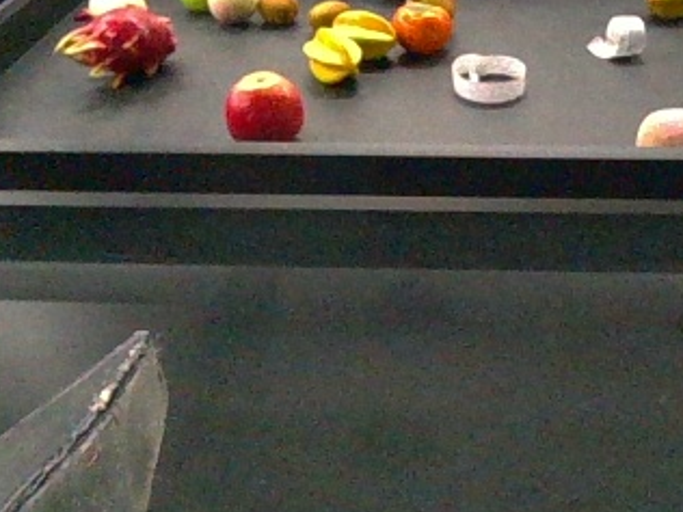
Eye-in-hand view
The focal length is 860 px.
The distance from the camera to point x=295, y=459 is 26.3 inches.
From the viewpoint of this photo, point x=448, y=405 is 27.3 inches away.
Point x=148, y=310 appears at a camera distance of 32.4 inches.
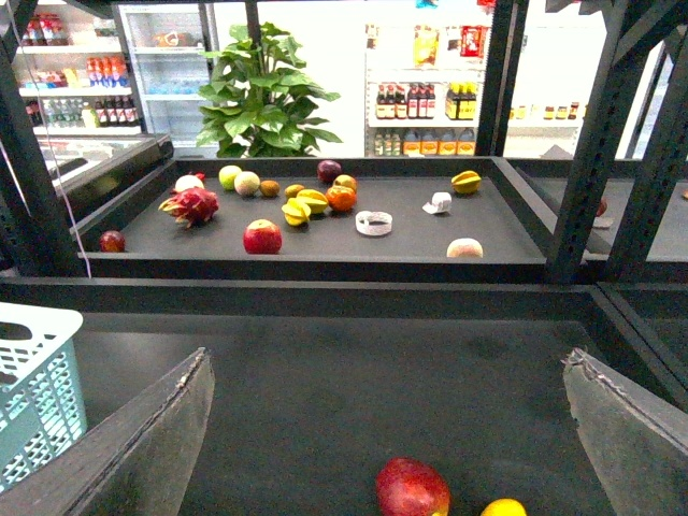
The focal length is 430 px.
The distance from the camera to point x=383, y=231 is 44.3 inches.
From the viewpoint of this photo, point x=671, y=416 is 2.9 inches away.
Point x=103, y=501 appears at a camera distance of 2.5 inches.
